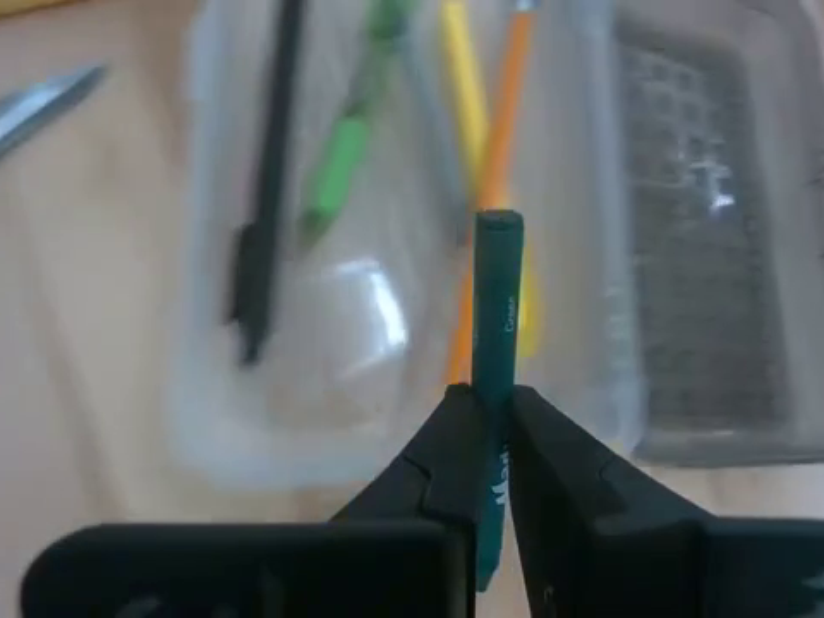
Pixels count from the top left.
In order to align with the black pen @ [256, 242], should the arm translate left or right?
left
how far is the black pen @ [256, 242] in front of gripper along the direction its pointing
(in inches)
2.6 inches
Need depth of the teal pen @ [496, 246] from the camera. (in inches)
3.5 inches
